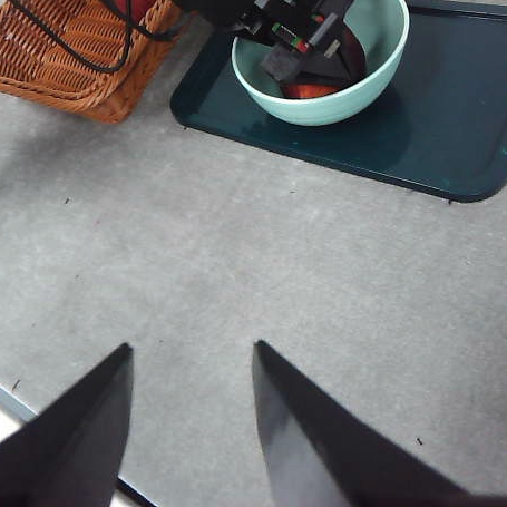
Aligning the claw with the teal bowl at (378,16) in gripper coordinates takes 133 millimetres to the right and 90 millimetres up.
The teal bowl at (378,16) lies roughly 329 millimetres from the fingertips.
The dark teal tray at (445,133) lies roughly 299 millimetres from the fingertips.
